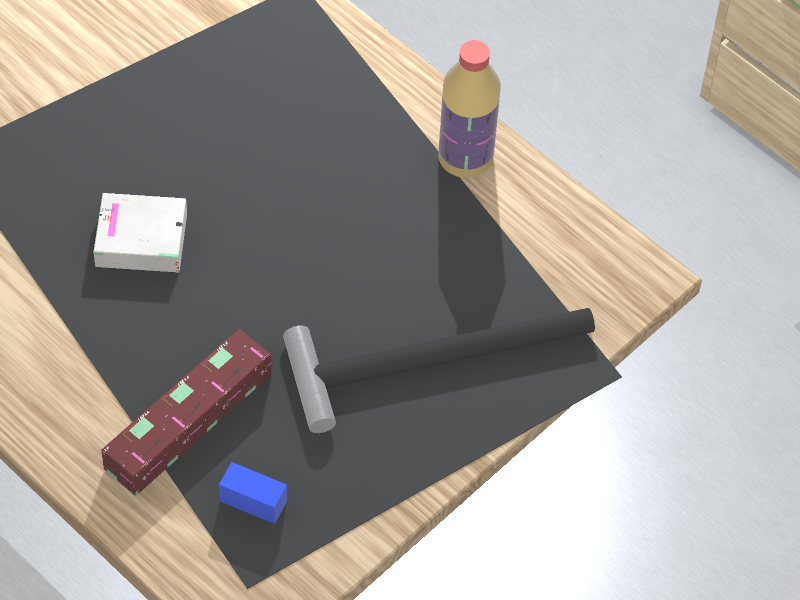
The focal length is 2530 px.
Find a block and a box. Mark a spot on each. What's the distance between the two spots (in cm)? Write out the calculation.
Block: at (253, 492), depth ≈ 239.9 cm
Box: at (186, 412), depth ≈ 243.8 cm
Difference in the image plane ≈ 10.0 cm
Depth difference = 243.8 - 239.9 = 3.9 cm
Straight-line distance = √(difference in the image plane² + depth difference²) = √(10.0² + 3.9²) = 10.7 cm
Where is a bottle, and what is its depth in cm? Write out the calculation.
Position in the image: (469, 113)
Opposite edges: (442, 106), (497, 111)
Span in pixels = √((497 - 442)² + (111 - 106)²) = 55 px
Actual span ≈ 5.6 cm
Depth = focal length · actual span / span in pixels = 2530 · 5.6 / 55 = 257.6 cm
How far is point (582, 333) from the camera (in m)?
2.535
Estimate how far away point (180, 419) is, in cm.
243.3
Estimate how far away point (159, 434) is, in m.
2.423
